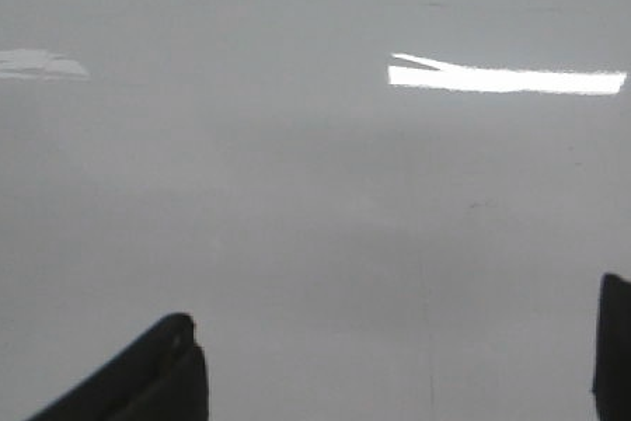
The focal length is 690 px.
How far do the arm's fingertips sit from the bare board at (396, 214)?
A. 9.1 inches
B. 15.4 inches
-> A.
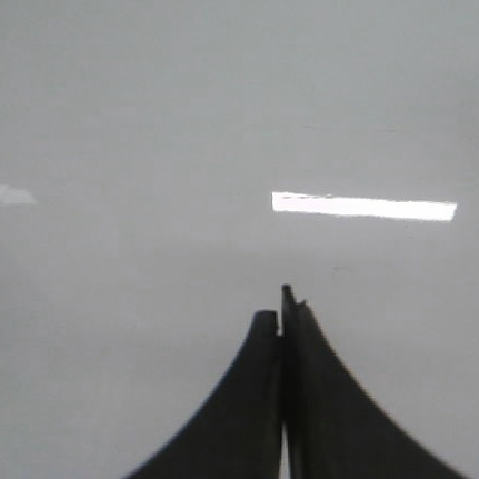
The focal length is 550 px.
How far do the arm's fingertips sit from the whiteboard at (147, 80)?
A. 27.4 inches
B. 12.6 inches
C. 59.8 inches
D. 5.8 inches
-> B.
